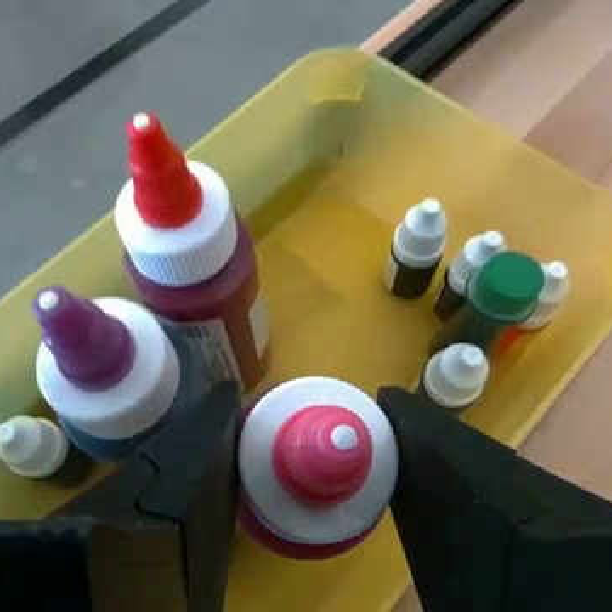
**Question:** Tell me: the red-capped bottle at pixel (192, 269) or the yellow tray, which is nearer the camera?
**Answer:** the red-capped bottle

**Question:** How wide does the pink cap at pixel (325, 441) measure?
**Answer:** 15 mm

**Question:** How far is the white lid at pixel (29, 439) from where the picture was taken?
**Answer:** 160 mm

